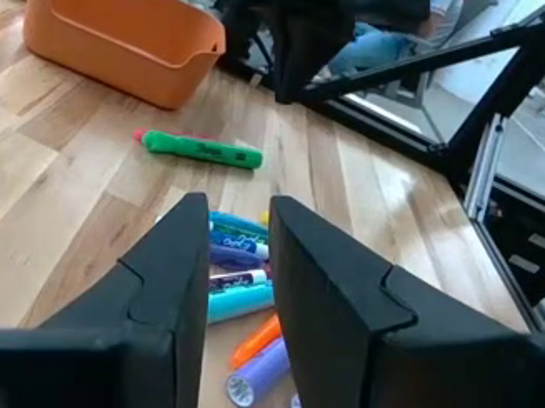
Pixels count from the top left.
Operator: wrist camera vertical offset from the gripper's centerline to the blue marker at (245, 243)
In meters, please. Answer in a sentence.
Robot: You need 0.163 m down.
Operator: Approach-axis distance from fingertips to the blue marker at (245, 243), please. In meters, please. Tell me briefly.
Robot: 0.255 m more.
